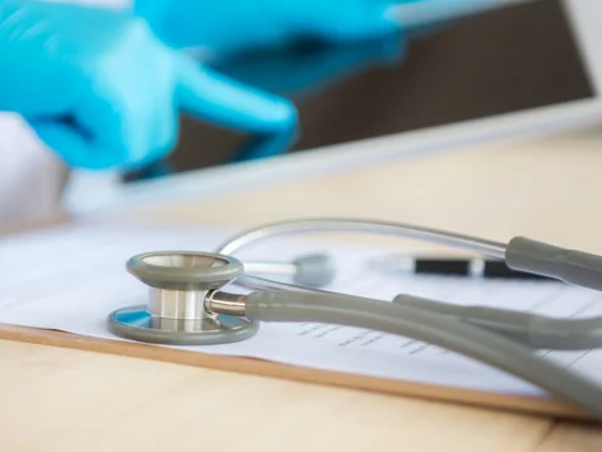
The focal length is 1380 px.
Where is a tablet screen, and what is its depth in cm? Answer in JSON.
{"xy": [400, 84], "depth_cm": 59.6}
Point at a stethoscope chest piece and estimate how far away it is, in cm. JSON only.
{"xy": [181, 300], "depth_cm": 37.3}
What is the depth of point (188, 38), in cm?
79.0
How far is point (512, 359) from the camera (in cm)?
33.6
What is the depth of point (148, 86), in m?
0.540
